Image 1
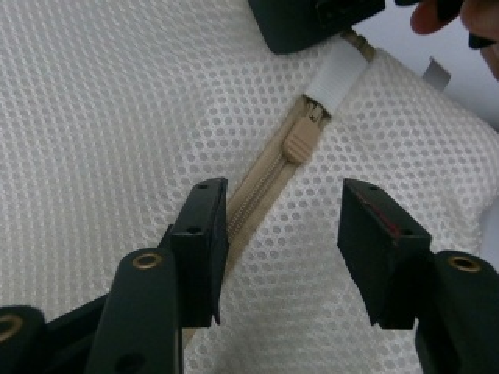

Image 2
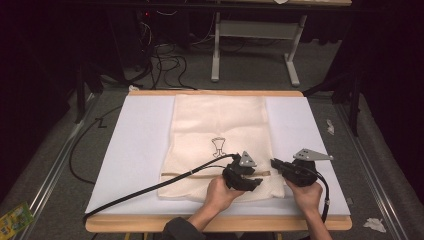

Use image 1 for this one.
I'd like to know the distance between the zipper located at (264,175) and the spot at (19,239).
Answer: About 3.8 inches.
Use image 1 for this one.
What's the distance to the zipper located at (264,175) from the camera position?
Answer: About 4.8 inches.
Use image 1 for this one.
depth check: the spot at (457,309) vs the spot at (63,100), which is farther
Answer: The spot at (63,100).
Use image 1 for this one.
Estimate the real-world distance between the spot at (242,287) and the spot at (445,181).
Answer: About 3.2 inches.
